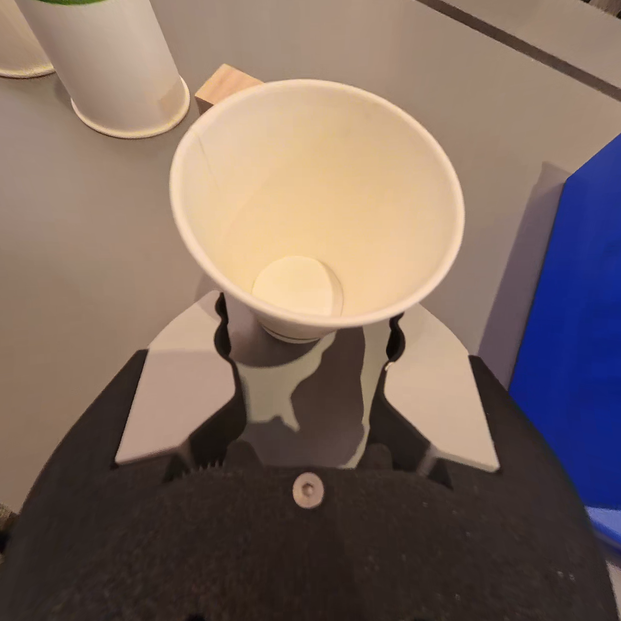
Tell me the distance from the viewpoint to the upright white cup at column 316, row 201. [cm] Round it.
I'd say 13 cm.
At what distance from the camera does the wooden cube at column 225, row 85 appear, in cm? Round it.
Close to 18 cm.
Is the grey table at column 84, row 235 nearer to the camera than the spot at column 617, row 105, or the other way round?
The grey table at column 84, row 235, I think.
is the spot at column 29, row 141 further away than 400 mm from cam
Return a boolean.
false
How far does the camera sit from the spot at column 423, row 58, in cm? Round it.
About 28 cm from the camera.
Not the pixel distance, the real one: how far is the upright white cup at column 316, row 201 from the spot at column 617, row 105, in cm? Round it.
My estimate is 43 cm.
